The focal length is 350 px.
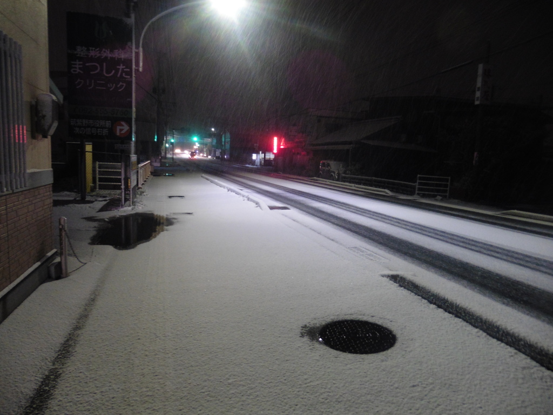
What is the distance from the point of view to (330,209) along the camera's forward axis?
1360 centimetres

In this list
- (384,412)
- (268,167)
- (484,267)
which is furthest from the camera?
(268,167)

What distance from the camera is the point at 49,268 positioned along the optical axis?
17.7ft

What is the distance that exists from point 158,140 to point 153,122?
13.9 meters

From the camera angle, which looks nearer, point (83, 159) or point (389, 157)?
point (83, 159)

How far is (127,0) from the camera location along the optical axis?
1381 cm

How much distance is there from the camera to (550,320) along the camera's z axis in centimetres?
433

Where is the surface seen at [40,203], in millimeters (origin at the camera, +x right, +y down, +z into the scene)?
(-3577, -53, 5352)

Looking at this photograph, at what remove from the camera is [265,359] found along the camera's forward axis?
3293 millimetres

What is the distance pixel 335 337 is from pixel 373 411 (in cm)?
114

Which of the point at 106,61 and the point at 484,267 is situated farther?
the point at 106,61

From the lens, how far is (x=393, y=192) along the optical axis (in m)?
23.6

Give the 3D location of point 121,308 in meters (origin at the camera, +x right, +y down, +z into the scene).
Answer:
(-1.91, 1.25, 4.36)

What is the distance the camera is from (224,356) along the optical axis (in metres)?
3.32

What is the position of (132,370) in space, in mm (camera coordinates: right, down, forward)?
(-1258, 1422, 3070)

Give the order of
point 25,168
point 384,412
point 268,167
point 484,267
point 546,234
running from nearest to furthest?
point 384,412
point 25,168
point 484,267
point 546,234
point 268,167

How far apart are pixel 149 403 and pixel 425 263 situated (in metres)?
5.47

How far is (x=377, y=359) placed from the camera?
3354mm

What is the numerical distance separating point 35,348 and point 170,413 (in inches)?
71.1

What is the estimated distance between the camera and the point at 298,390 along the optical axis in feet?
9.34

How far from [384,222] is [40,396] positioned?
392 inches

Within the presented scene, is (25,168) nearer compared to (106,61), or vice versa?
(25,168)

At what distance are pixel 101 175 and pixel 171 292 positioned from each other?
14.5 metres
